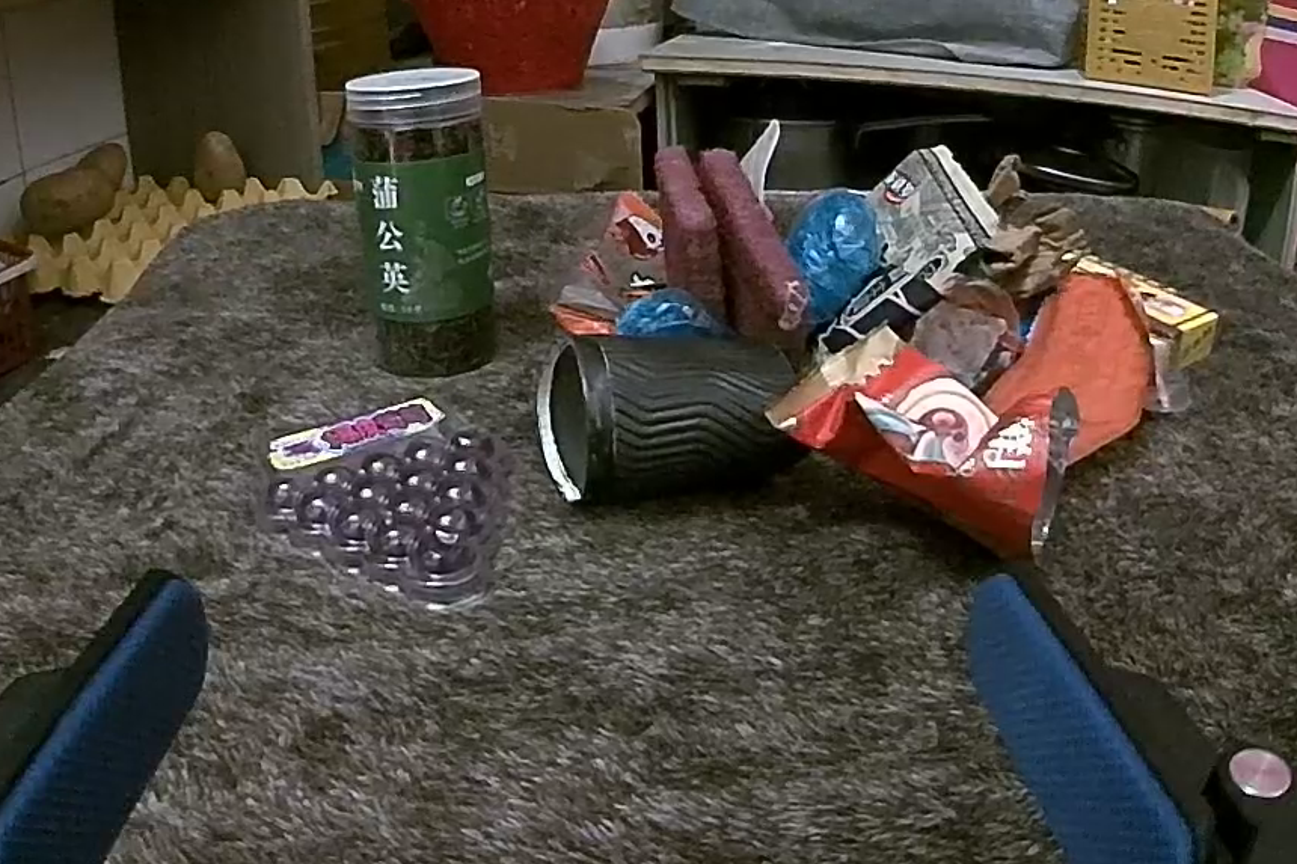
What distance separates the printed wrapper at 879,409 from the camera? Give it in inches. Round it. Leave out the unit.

10

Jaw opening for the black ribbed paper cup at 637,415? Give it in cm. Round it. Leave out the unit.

5

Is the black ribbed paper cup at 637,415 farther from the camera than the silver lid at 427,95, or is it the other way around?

silver lid

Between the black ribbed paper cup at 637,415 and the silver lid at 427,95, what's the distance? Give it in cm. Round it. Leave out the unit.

16

